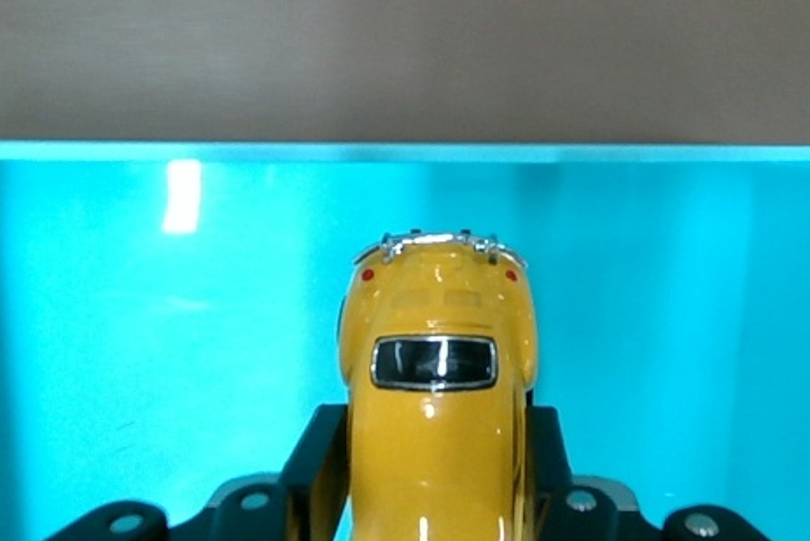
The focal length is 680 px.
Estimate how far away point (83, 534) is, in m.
0.105
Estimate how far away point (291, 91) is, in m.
0.237
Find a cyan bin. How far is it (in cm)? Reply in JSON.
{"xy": [754, 310], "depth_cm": 27.7}
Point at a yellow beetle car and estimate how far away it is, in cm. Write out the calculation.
Position in the image: (439, 345)
Opposite edges: (349, 415), (525, 415)
Size in the image = 525 - 349 = 176 px
True size ≈ 3.7 cm
Depth = focal length × true size / size in the image = 680 × 3.7 / 176 = 14.3 cm
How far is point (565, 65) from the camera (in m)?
0.253
